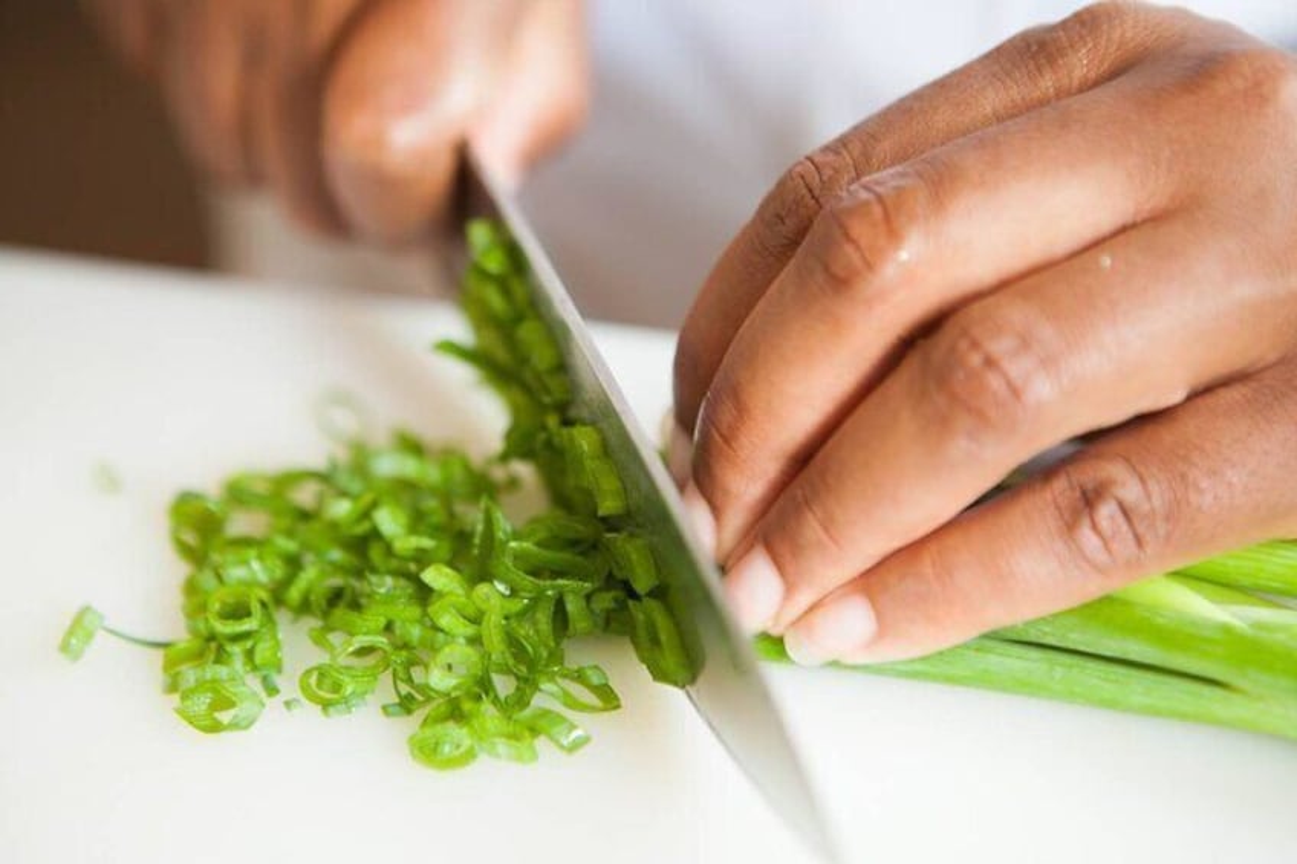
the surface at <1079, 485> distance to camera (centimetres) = 44.0
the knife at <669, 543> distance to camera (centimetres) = 45.0
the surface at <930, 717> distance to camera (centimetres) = 48.3
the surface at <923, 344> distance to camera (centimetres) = 43.3
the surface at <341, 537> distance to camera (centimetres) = 52.1
